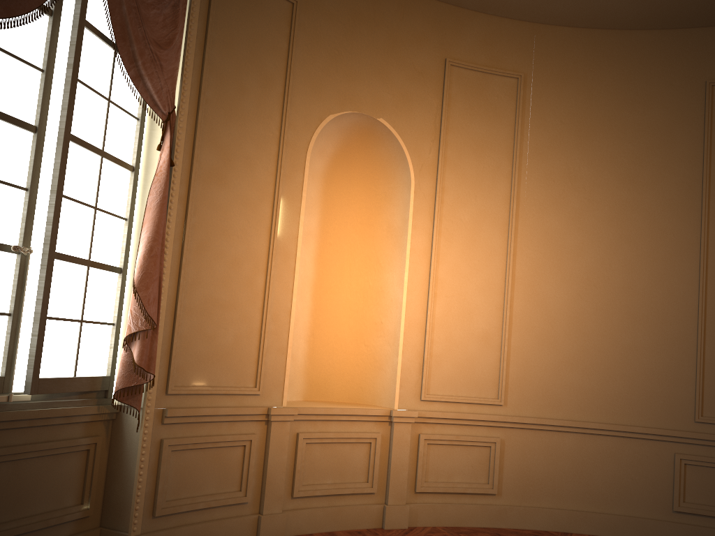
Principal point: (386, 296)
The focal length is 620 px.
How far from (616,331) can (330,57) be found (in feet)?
10.3

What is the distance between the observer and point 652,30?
5.33 metres

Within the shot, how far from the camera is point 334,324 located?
508cm

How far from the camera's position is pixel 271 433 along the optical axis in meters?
4.20

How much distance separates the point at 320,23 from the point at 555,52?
2.10 metres

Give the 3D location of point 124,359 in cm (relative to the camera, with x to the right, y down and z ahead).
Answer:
(-148, 35, 350)

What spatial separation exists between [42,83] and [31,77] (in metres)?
0.06

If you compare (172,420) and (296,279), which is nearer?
(172,420)

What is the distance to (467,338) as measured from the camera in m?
5.04

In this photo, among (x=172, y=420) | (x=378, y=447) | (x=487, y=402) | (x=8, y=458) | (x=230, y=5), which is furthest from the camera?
(x=487, y=402)

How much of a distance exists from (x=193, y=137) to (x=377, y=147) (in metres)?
1.70

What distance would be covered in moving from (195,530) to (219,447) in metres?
0.51

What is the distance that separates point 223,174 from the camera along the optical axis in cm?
400

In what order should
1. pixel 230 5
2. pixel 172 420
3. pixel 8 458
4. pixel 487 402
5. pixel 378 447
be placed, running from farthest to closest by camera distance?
pixel 487 402, pixel 378 447, pixel 230 5, pixel 172 420, pixel 8 458

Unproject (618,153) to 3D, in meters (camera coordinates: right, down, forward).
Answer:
(1.98, -1.22, 5.26)

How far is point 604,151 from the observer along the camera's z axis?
5276mm

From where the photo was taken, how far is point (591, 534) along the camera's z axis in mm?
4951

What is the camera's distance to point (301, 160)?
446 centimetres

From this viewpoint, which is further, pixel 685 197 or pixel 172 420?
pixel 685 197

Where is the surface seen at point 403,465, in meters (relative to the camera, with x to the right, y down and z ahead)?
(0.13, 1.29, 4.75)

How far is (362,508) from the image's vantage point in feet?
15.1

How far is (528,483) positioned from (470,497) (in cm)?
49

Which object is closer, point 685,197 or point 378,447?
point 378,447
